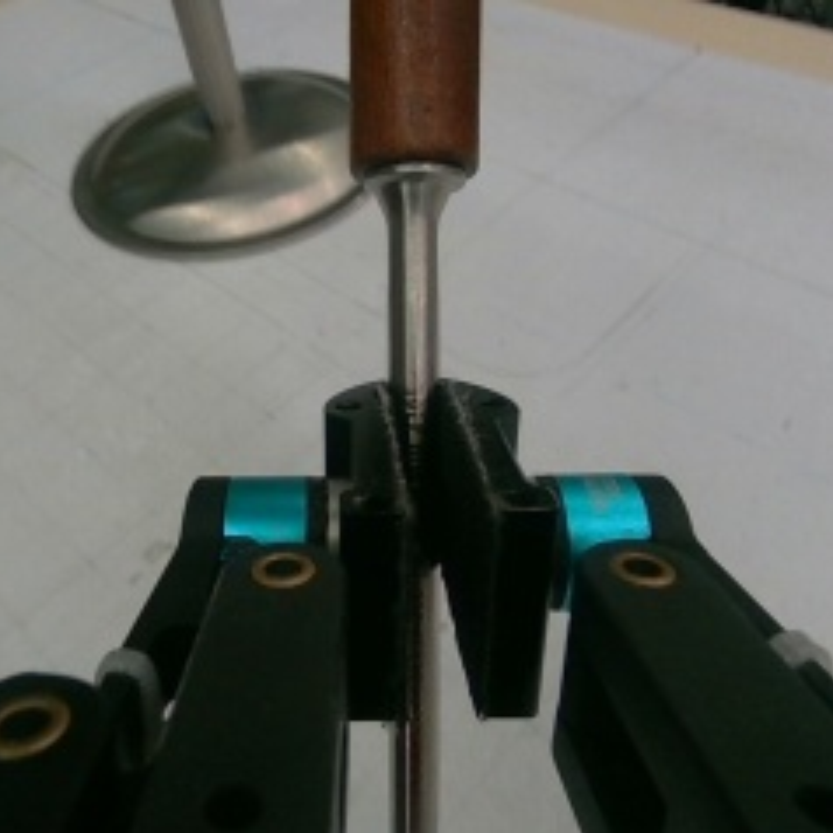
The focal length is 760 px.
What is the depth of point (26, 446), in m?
0.25
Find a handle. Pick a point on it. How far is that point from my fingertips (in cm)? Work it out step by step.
Where the fingertips would meet: at (395, 463), depth ≈ 11.2 cm
Handle: at (414, 36), depth ≈ 10.1 cm
Forward = object depth - fingertip depth = 10.1 - 11.2 = -1.1 cm
Right of the fingertips ≈ 0.2 cm
Down from the fingertips ≈ -5.8 cm
Total distance = sqrt(forward^2 + right^2 + down^2) = sqrt((-1.1)^2 + 0.2^2 + (-5.8)^2) = 5.9 cm
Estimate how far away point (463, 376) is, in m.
0.25
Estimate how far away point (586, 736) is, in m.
0.07
